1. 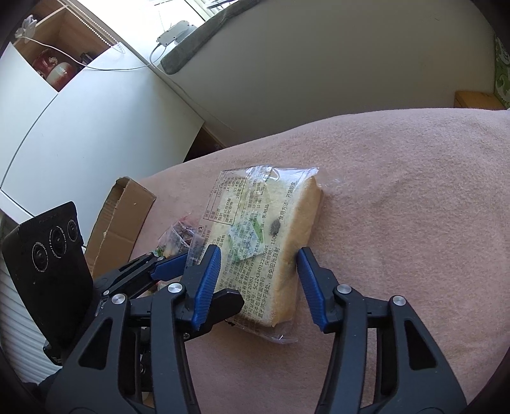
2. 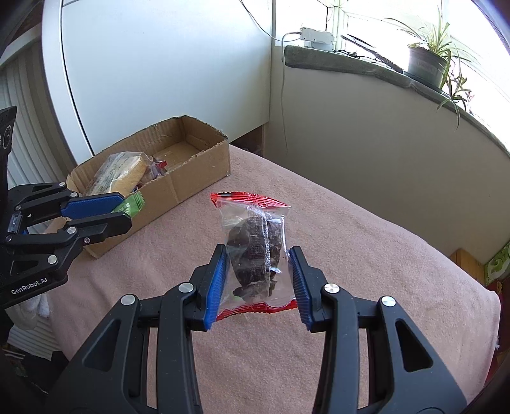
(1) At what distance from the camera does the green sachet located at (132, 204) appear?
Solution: Close to 0.134 meters.
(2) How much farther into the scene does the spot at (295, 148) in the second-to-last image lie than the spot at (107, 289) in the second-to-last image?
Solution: The spot at (295, 148) in the second-to-last image is farther by 0.076 meters.
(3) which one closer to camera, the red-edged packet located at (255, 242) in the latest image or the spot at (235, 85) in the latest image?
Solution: It's the red-edged packet located at (255, 242) in the latest image.
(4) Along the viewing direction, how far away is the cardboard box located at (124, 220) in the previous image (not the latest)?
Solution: It's roughly 0.283 meters from the lens.
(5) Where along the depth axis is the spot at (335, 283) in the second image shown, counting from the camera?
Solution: The depth is 0.186 meters.
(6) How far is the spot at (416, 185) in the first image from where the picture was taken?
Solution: Roughly 0.104 meters.
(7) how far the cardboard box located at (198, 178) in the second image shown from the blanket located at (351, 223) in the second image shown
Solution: Around 0.217 meters.
